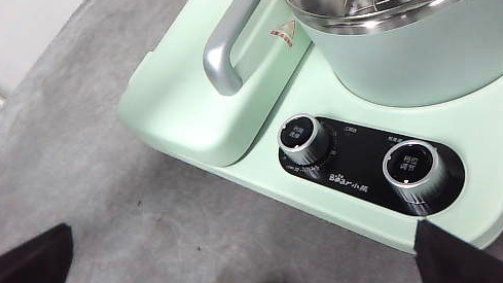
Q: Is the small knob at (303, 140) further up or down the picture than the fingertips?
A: up
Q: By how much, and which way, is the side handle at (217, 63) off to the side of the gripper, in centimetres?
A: 2.0 centimetres to the left
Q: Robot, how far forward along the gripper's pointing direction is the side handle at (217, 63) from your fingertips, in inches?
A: 9.6 inches
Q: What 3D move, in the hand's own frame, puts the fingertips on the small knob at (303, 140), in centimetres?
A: 4.2 centimetres to the right, 5.4 centimetres down and 19.3 centimetres forward
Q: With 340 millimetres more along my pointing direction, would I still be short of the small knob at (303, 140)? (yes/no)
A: no
